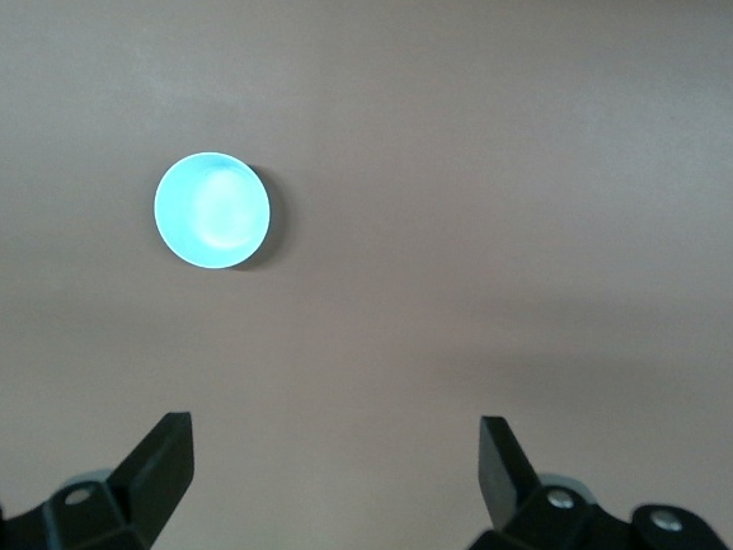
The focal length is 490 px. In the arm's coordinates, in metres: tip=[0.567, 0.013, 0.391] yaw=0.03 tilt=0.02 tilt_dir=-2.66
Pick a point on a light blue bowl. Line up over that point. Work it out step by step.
Light blue bowl: at (212, 211)
Where the gripper would land: (366, 258)
Gap right in the picture: about -0.169 m
Gap up in the picture: about 0.055 m
Picture right, in the arm's axes = (cos(yaw), sin(yaw)) = (cos(0.03), sin(0.03)) = (1.000, 0.030)
Picture up, in the arm's axes = (-sin(yaw), cos(yaw)) = (-0.030, 1.000)
Move = gap right * picture right + gap up * picture up = -0.169 * (1.000, 0.030) + 0.055 * (-0.030, 1.000) = (-0.171, 0.050) m
Target = tip + move = (0.567, 0.013) + (-0.171, 0.050) = (0.396, 0.063) m
Distance to move = sqrt((-0.171)^2 + 0.050^2) = 0.178 m
Lined up to begin with (within 0.02 m)? 0.178 >= 0.02, so no
